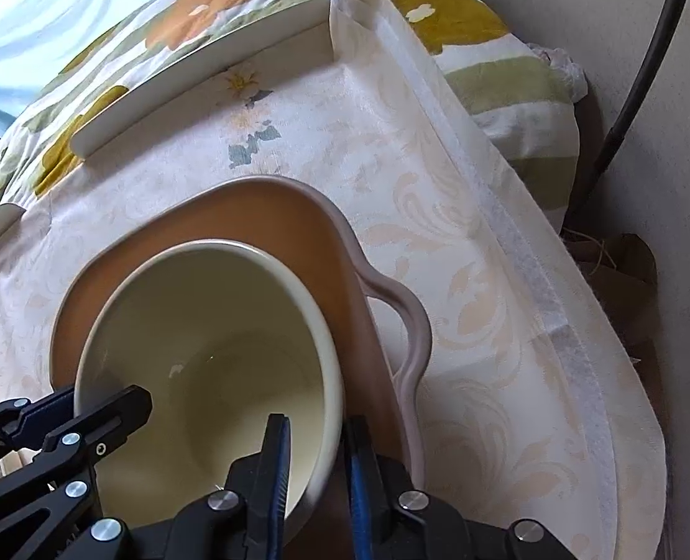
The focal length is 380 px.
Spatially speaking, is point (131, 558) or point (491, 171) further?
point (491, 171)

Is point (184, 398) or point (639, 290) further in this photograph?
point (639, 290)

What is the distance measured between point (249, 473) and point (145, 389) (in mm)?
87

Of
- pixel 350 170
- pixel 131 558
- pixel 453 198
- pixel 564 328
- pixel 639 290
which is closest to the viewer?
pixel 131 558

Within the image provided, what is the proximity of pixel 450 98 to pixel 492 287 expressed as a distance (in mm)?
80

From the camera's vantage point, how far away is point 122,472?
11.9 cm

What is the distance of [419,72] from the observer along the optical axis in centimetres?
15.4

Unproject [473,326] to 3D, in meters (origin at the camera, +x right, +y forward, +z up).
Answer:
(0.053, 0.152, -0.018)

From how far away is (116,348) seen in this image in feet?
0.45

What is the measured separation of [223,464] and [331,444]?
0.260 ft

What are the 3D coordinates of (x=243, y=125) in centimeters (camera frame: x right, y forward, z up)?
(-6.4, 23.1, 10.3)

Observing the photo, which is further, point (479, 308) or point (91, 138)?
point (91, 138)

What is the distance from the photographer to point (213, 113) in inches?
9.58

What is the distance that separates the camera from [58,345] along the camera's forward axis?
0.13 m

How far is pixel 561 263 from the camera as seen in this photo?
0.11 metres

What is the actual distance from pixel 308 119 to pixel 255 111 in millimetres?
42

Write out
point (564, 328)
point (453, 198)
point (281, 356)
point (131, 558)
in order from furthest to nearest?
point (453, 198)
point (281, 356)
point (564, 328)
point (131, 558)

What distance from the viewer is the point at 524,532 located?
6.1 centimetres

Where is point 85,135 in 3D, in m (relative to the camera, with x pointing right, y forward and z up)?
(-0.209, 0.248, 0.129)

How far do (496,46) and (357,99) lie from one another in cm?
33.0

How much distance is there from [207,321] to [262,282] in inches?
1.67

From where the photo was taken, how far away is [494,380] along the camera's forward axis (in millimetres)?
142

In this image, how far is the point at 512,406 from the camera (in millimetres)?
136
